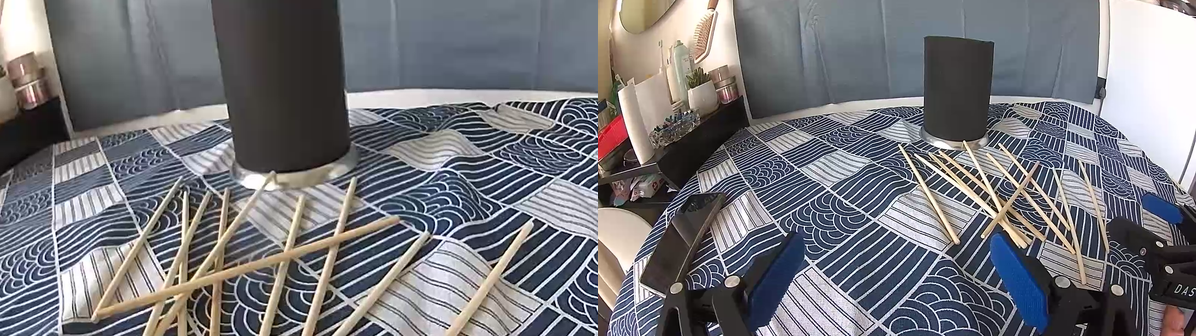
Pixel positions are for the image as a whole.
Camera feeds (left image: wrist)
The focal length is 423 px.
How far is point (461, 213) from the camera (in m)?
0.270
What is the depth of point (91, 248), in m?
0.287
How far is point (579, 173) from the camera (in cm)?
32.5
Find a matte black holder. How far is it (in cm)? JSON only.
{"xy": [285, 77], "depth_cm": 30.9}
